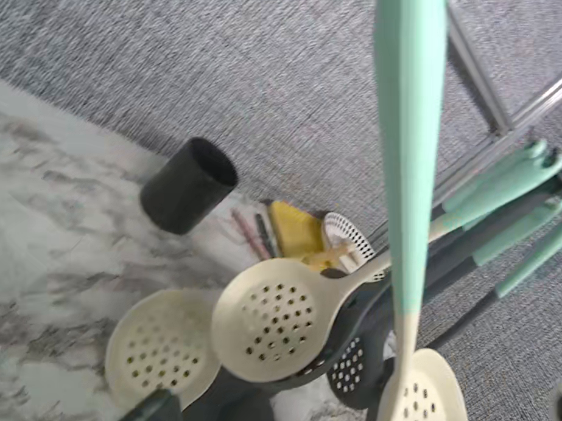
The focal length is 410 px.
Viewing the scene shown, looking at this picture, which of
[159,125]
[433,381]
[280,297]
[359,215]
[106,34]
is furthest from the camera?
[359,215]

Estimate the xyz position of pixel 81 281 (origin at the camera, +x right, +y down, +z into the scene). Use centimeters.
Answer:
(-17.8, 6.0, 44.1)

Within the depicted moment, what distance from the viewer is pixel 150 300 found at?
0.421 m

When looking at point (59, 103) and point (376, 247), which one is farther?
point (376, 247)

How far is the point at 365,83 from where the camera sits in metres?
0.700

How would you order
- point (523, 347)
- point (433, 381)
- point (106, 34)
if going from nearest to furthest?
point (433, 381), point (106, 34), point (523, 347)

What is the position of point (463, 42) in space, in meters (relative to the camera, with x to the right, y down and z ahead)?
(0.314, -0.273, 0.639)

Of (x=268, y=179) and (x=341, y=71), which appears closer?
(x=341, y=71)

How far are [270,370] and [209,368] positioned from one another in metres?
0.096

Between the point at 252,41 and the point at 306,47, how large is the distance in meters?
0.084

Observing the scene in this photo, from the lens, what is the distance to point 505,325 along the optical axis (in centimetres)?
77.1

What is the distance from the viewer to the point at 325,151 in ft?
2.577

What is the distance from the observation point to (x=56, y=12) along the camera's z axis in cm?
53.0

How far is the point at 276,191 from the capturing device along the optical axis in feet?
2.687

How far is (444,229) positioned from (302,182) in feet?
1.725

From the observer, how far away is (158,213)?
1.808 feet

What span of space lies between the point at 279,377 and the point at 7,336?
0.682ft

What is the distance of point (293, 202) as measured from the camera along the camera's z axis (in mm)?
854

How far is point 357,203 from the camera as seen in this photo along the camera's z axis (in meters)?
0.920

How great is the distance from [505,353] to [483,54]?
1.821 ft

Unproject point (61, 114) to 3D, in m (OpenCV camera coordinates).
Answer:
(-0.254, -0.112, 0.556)

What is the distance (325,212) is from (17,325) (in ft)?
2.006

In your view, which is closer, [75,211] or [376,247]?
[75,211]
